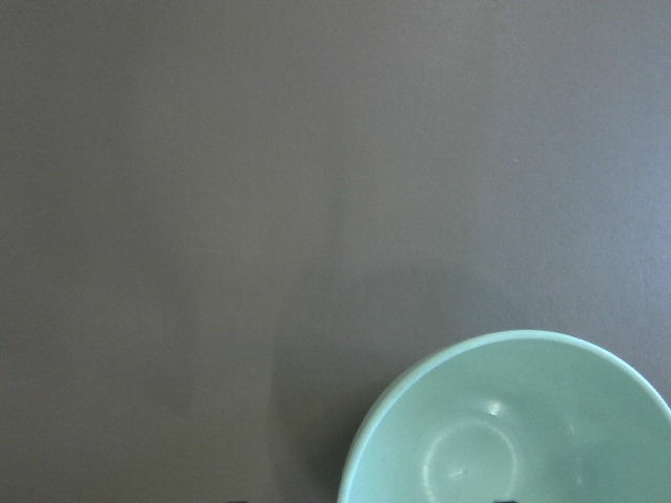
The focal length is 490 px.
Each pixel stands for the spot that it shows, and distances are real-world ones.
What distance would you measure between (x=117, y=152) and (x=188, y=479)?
0.471 feet

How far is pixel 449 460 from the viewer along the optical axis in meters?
0.210

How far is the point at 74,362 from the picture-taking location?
0.668 feet

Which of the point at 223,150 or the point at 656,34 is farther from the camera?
the point at 656,34

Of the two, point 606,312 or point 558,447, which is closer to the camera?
point 558,447

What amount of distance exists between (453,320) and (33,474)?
190 mm

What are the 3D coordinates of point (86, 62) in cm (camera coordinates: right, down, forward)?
(-11.0, -8.4, 21.4)

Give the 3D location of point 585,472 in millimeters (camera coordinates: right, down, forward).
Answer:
(104, 91, 202)

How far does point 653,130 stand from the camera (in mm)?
246

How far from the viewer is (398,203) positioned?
22.6cm

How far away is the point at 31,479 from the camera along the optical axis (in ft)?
0.650

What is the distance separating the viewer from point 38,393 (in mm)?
201

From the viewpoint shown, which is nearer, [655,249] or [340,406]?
[340,406]

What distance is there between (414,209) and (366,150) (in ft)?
0.116

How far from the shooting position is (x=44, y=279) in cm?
20.5

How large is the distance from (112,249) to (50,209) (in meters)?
0.031

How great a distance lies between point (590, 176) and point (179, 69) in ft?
0.660

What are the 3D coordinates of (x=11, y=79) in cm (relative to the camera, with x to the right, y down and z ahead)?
(-14.0, -7.6, 20.9)

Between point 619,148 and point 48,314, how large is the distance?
27.6 cm

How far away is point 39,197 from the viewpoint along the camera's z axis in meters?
0.207

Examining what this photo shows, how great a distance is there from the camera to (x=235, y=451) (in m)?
0.209
